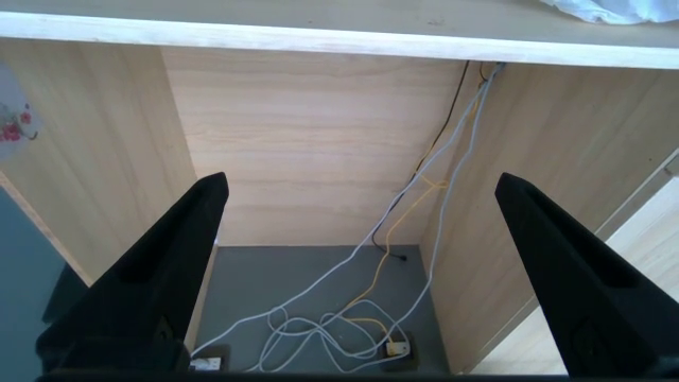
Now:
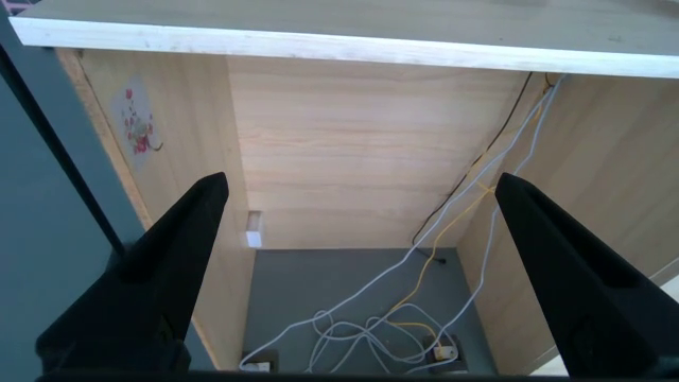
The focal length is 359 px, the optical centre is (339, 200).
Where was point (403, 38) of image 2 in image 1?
[198, 22]
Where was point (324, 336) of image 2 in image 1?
[276, 332]
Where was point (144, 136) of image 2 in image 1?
[13, 124]
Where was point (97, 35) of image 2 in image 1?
out of view
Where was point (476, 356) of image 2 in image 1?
[429, 351]
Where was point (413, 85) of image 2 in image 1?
[350, 81]
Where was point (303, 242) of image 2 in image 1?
[264, 239]
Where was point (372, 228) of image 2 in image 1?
[331, 225]
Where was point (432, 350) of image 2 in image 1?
[384, 346]
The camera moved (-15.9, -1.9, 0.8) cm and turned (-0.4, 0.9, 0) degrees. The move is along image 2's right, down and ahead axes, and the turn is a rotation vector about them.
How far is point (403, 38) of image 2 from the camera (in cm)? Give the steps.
Match in image 1: (198, 22)
Lens distortion: small
Corrected for the turn = (198, 22) rotated by (0.4, -0.9, 0) degrees = (191, 18)
Shift in x = 191 - 403 = -212 px
Pixels from centre = 191 - 339 = -148 px
Depth = (focal length · move right - pixels from centre · move ahead) / shift = (359 · (-15.9) - (-148) · 0.8) / (-212) = (-5708.1 - (-118.4)) / (-212) = -5589.7 / (-212) = 26.4 cm
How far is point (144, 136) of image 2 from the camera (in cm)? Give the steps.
Match in image 1: (13, 124)
Lens distortion: small
Corrected for the turn = (13, 124) rotated by (0.4, -0.9, 0) degrees = (2, 120)
Shift in x = 2 - 144 = -142 px
Pixels from centre = 2 - 339 = -337 px
Depth = (focal length · move right - pixels from centre · move ahead) / shift = (359 · (-15.9) - (-337) · 0.8) / (-142) = (-5708.1 - (-269.6)) / (-142) = -5438.5 / (-142) = 38.3 cm
